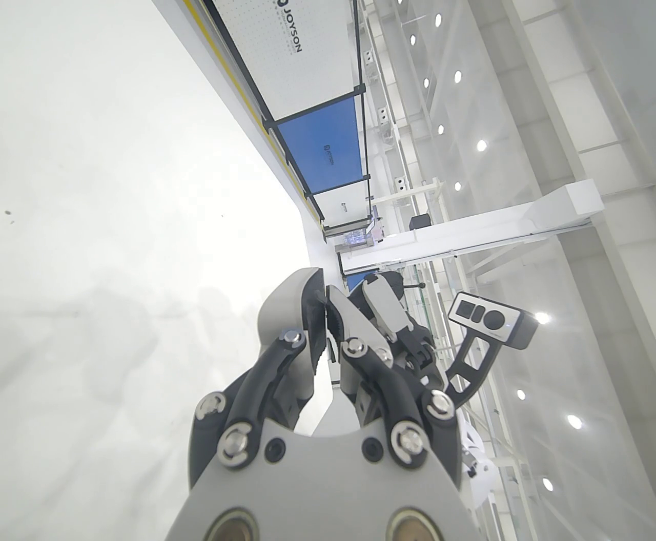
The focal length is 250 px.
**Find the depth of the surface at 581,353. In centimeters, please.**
244.6

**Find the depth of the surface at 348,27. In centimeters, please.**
155.0

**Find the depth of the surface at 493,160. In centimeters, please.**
317.6

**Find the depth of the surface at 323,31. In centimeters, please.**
142.0

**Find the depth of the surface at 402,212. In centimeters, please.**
437.2

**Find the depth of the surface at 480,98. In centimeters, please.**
318.7

